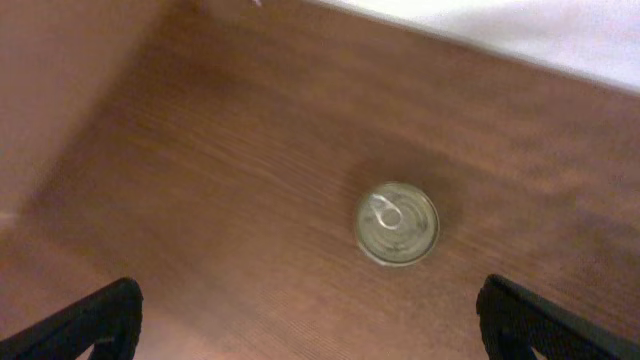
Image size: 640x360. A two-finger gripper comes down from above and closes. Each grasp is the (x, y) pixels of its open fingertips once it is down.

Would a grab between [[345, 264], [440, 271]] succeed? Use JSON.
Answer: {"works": false, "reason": "slips"}

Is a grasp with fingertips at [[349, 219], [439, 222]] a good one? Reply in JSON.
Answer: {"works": true}

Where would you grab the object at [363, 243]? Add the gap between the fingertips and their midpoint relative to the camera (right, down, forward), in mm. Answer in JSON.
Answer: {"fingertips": [[352, 208], [437, 250]], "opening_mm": 90, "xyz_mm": [71, 47, 317]}

